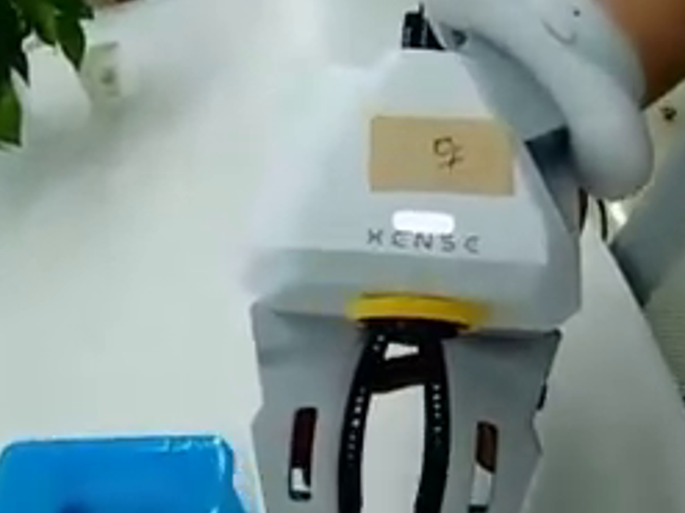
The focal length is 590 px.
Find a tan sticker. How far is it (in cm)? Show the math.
Location: (425, 153)
Edges: (369, 151), (510, 159)
Apparent size = sqrt((510 - 369)^2 + (159 - 151)^2) = 141 px
True size: about 2.5 cm
Distance = focal length * true size / apparent size = 590 * 2.5 / 141 = 10.5 cm
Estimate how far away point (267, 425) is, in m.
0.17
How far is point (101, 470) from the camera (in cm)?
24.6
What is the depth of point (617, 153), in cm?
10.0
